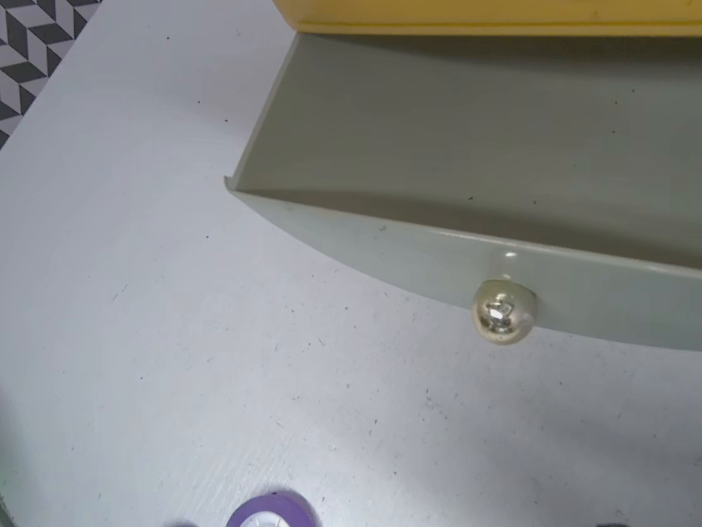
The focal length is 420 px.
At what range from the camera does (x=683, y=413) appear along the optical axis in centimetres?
16.5

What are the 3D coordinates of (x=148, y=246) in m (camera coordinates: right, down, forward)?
(-0.146, -0.010, 0.303)

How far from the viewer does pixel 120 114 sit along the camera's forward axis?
37.6 centimetres

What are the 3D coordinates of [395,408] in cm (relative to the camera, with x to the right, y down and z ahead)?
(2.3, 6.8, 20.3)

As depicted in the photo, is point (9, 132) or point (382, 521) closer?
point (382, 521)

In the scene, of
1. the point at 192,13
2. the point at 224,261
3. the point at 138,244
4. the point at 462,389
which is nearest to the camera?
the point at 462,389

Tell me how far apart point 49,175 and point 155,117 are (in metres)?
0.121

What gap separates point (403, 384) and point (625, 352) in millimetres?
98

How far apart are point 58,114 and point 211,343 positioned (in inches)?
12.31

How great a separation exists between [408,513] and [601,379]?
102 millimetres

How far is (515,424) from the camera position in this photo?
0.183 metres

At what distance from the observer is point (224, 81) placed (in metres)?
0.336

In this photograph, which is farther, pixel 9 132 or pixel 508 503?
pixel 9 132

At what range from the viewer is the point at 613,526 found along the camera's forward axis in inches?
3.27

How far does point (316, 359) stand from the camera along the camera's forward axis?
22.6cm

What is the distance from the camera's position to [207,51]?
35.6 centimetres

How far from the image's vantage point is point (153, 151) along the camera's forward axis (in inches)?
13.32
